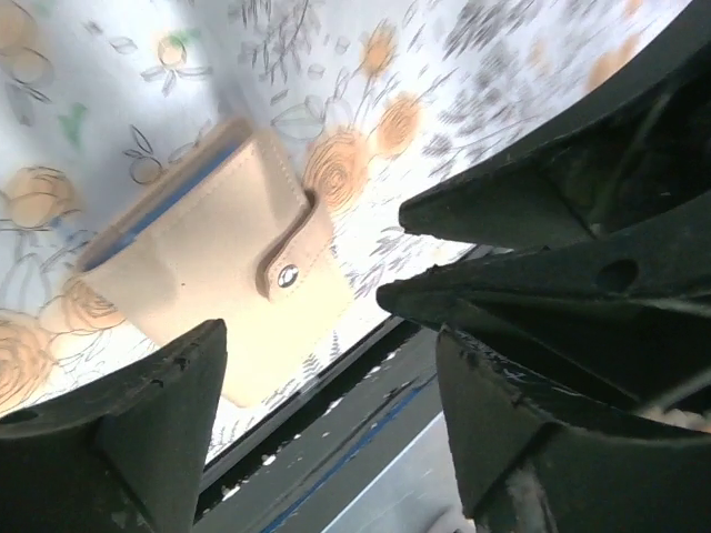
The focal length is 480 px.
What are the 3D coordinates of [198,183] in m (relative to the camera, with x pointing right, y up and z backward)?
(-0.052, 0.027, -0.156)

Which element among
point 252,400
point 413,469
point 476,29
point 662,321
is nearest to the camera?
point 662,321

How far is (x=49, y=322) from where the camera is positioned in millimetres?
148

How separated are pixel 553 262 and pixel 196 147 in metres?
0.117

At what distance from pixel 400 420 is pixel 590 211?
0.254 meters

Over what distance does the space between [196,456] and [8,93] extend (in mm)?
104

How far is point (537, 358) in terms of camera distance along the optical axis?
0.142m

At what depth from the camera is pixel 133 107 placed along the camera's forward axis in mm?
140

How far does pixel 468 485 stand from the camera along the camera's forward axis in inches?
4.41

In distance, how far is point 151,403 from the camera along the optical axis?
87mm

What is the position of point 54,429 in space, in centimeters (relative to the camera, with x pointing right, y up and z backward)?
(-4.0, -2.2, -6.2)

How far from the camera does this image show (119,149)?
0.142 m

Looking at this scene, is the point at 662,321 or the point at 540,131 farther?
the point at 540,131

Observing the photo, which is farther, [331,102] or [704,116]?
[331,102]

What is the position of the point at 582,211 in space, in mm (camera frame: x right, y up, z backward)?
(69, 17, -148)

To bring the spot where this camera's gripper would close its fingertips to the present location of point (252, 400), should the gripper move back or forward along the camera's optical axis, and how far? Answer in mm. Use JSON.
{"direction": "forward", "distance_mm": 69}

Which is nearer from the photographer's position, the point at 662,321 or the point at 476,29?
the point at 662,321

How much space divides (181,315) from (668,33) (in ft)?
0.536

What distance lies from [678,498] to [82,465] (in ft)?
0.236

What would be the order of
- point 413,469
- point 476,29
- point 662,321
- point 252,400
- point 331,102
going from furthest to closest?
point 413,469 → point 476,29 → point 252,400 → point 331,102 → point 662,321

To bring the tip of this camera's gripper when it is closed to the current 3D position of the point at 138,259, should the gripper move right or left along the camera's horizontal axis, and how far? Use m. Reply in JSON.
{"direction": "left", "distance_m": 0.060}

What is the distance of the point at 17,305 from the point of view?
0.139m

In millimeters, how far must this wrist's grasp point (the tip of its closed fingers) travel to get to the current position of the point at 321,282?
63

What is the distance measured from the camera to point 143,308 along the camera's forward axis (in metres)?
0.156

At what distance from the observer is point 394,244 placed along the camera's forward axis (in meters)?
0.267

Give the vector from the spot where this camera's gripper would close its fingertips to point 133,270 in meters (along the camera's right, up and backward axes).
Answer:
(-0.062, 0.019, 0.000)

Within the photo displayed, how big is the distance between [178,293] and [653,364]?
14.2 centimetres
